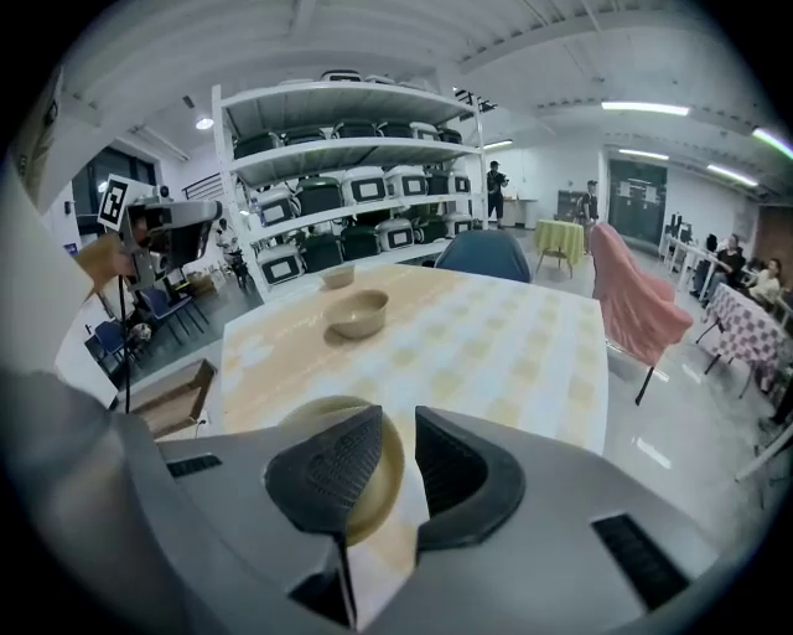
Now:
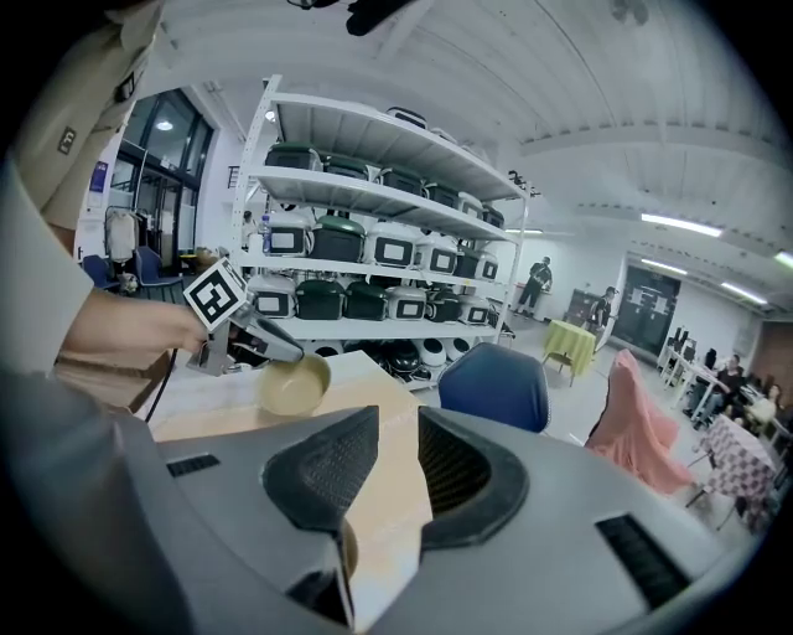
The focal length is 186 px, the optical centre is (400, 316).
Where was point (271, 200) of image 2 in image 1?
[248, 189]
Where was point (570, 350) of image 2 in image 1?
[561, 243]
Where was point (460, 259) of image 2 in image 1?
[429, 180]
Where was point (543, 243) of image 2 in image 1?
[517, 153]
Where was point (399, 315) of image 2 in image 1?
[392, 246]
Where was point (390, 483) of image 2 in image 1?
[404, 294]
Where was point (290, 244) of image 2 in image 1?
[281, 214]
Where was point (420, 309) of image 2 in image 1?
[409, 236]
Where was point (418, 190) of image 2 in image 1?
[372, 133]
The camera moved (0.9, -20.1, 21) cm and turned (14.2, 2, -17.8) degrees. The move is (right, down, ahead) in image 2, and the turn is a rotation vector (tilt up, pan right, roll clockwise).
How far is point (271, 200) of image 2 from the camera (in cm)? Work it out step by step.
Match in image 1: (248, 189)
Lens distortion: too large to triangulate
Depth ≈ 106.4 cm
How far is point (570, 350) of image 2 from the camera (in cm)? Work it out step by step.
Match in image 1: (561, 243)
Lens distortion: too large to triangulate
Depth ≈ 172.8 cm
